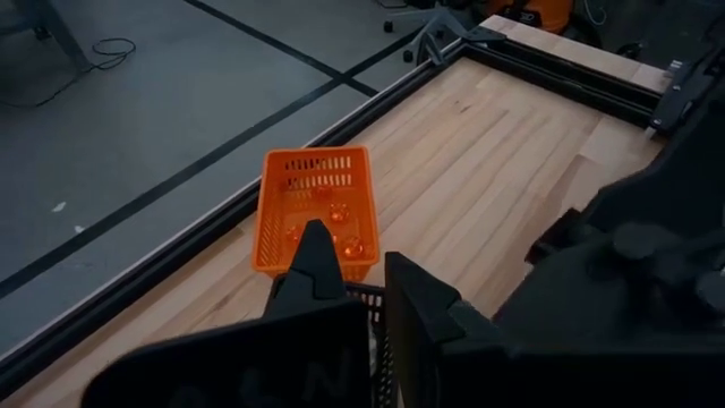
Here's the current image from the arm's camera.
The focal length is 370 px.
What is the distance between the camera and point <676, 44>? (Unit: centimetres) Return JSON. Answer: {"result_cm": 215}
I need to know if point <693, 85> is closer than 33 cm to the camera. Return JSON. Answer: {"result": false}
Is point <172, 187> more distant from the camera than 230 cm? Return JSON. Answer: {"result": false}
Is the gap between the camera and point <327, 58> smaller than 310 cm? Return JSON. Answer: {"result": true}
Point <120, 32> and point <172, 187>: distance? (Unit: centimetres) Return JSON. Answer: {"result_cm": 166}
